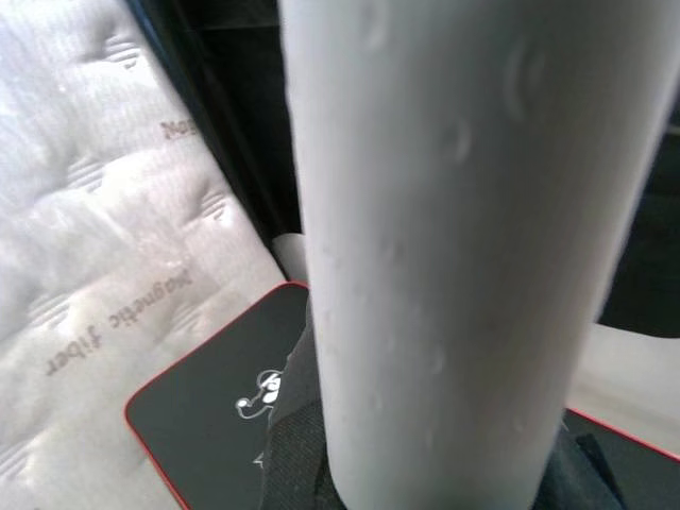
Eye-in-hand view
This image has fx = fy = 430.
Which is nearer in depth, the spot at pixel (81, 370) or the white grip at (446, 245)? The nearer one is the white grip at (446, 245).
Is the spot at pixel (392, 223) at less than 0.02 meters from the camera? no
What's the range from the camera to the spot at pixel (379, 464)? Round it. Approximately 0.06 meters.
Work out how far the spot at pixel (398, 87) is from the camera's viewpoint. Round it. About 0.04 meters.
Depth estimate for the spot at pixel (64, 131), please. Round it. Estimated at 0.54 meters.
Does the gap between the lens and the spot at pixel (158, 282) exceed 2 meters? no
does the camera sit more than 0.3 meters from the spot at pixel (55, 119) yes
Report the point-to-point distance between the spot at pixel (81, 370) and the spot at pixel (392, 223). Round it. Around 0.63 meters, point to point.
